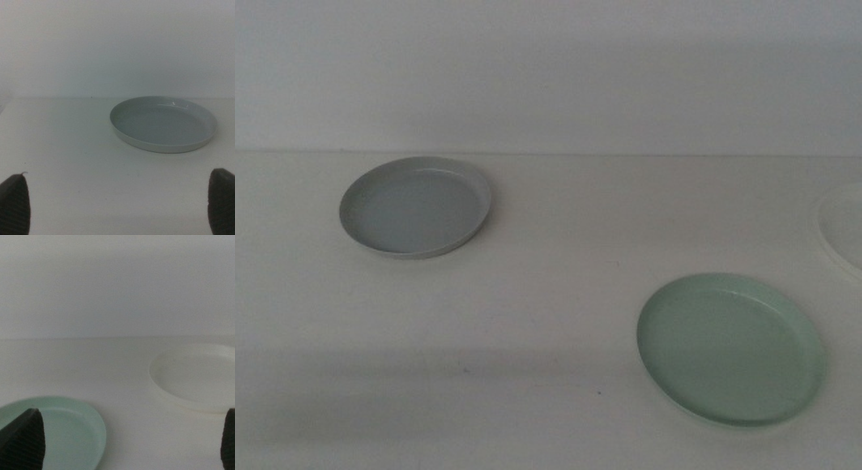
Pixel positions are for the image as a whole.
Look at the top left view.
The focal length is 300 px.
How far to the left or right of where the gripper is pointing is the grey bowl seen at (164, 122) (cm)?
It comes to 9.7 cm right.

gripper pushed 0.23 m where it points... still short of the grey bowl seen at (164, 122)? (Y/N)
Y.

